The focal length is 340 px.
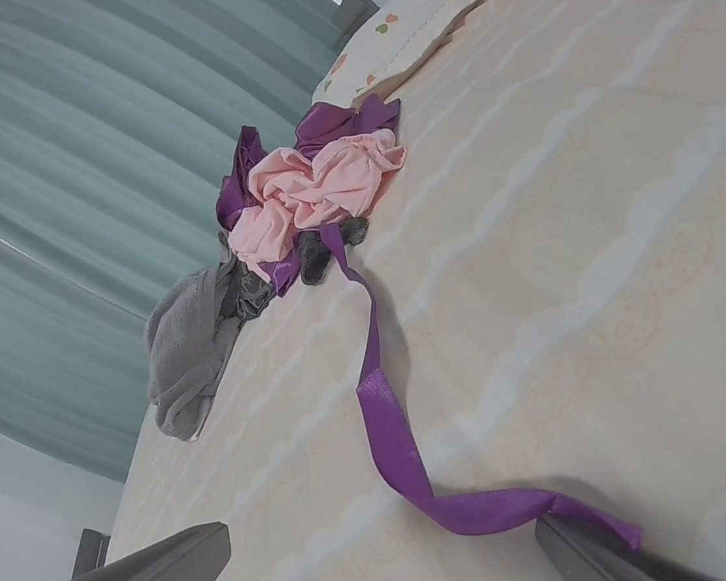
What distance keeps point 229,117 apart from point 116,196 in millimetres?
623

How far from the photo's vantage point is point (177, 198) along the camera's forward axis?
4.719 feet

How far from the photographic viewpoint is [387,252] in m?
0.224

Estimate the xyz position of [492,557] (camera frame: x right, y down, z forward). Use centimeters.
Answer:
(3.7, 7.4, 7.3)

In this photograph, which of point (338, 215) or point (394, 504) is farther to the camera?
point (338, 215)

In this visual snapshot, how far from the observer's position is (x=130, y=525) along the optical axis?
560 mm

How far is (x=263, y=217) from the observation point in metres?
0.356

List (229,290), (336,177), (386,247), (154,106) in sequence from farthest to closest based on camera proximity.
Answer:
(154,106) > (229,290) > (336,177) > (386,247)

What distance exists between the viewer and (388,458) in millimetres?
120

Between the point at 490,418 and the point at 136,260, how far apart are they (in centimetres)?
183.0

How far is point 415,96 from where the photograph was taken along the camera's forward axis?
399 millimetres

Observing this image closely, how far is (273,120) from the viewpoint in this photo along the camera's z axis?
55.29 inches

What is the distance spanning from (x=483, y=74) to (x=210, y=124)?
4.600 feet

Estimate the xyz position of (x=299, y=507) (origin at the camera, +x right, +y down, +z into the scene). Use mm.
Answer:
(-35, 112, 152)

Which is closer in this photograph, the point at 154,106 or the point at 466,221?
the point at 466,221

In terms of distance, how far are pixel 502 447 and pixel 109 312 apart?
2.048 metres

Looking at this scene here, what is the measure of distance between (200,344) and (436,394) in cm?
40.6

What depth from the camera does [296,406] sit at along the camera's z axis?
0.214 meters

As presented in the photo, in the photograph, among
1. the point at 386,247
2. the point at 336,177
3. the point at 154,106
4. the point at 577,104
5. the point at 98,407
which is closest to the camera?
the point at 577,104

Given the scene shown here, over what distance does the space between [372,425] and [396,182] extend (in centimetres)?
21.0

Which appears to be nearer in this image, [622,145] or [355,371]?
[622,145]

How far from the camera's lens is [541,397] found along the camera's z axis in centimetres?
9.2

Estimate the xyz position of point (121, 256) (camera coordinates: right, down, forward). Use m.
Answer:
(-1.181, -0.209, 1.474)
